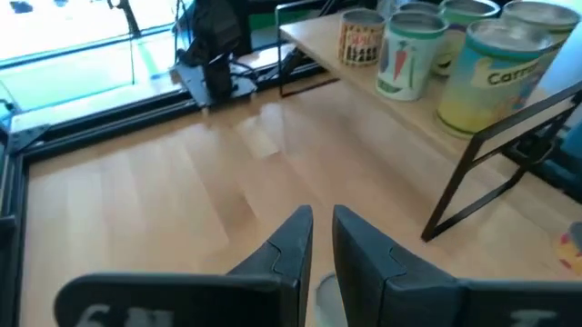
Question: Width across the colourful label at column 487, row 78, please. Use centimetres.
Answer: 6.6 cm

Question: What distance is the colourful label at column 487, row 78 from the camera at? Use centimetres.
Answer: 26.7 cm

